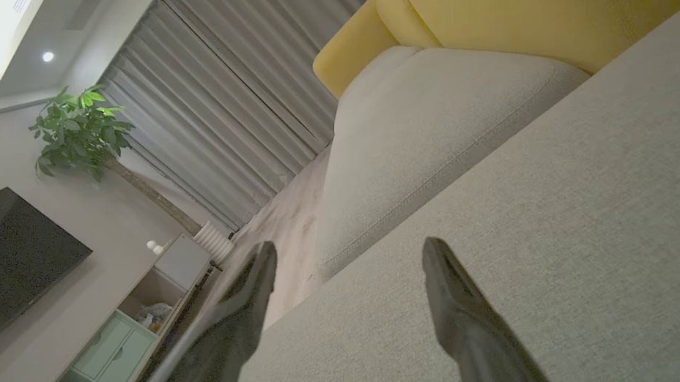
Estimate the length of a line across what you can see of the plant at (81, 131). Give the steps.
Real size ≈ 71.5 cm
Edges: (44, 173), (103, 107)
Size in pixels = √((103 − 44)² + (173 − 107)²) = 89 px
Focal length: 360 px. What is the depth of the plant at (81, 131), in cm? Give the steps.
Distance = focal length × real size / size in pixels = 360 × 71.5 / 89 = 289.2 cm
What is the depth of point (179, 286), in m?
2.69
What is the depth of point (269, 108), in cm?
358.1
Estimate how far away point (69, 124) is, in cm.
272.6
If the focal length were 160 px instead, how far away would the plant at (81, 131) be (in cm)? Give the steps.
Distance = focal length × real size / size in pixels = 160 × 71.5 / 89 = 128.5 cm
